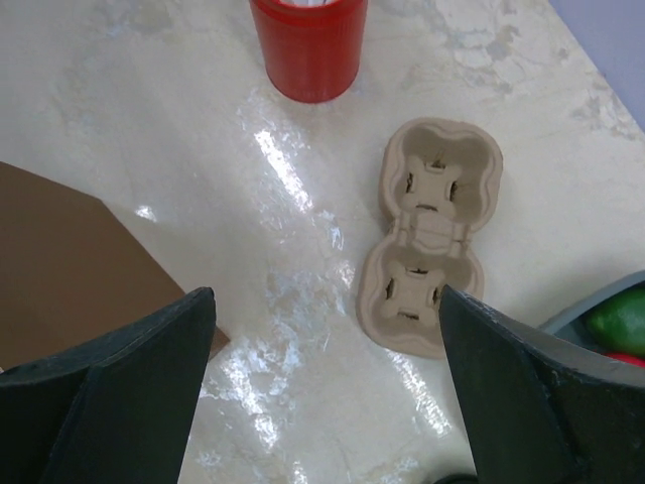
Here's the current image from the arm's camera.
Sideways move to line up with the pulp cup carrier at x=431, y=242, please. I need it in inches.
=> 3.6 inches right
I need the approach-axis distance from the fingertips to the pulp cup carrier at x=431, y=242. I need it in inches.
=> 5.7 inches
